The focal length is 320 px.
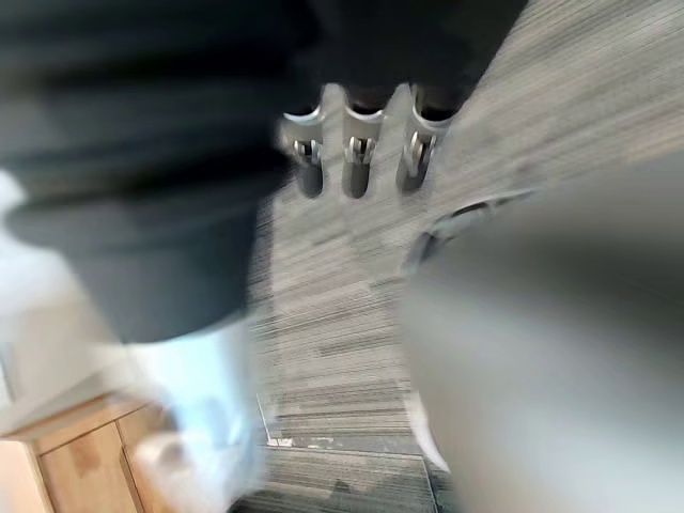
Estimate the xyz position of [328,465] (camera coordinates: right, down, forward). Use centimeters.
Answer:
(-1.2, 49.7, 81.6)

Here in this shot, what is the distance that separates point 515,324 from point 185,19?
11.2 centimetres

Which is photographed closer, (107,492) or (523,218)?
(523,218)

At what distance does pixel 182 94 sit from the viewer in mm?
49

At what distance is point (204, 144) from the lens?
2.23 inches

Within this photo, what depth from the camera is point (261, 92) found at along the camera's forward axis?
0.053 m

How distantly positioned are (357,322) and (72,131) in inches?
27.75

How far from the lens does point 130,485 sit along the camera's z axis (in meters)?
0.788

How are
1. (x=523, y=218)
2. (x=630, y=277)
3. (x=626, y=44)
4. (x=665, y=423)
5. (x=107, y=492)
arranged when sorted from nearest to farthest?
(x=665, y=423)
(x=630, y=277)
(x=523, y=218)
(x=626, y=44)
(x=107, y=492)

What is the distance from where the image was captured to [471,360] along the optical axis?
4.33 inches

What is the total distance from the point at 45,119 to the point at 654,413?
4.82 inches

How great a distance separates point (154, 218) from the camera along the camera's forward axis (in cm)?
6.4

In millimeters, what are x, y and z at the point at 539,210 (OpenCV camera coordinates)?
(75, -22, 118)

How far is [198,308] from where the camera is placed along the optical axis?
0.088 m

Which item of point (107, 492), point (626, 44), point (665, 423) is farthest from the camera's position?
point (107, 492)

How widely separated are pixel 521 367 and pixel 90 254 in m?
0.117

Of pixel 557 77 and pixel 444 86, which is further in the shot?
pixel 557 77

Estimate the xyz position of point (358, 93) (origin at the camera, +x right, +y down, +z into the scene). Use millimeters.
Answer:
(7, -51, 93)

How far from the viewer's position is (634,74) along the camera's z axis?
0.440 m

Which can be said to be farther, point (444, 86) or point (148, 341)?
point (148, 341)

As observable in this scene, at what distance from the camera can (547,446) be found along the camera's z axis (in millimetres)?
86

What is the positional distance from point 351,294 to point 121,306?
662mm

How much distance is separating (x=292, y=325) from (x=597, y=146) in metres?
0.694
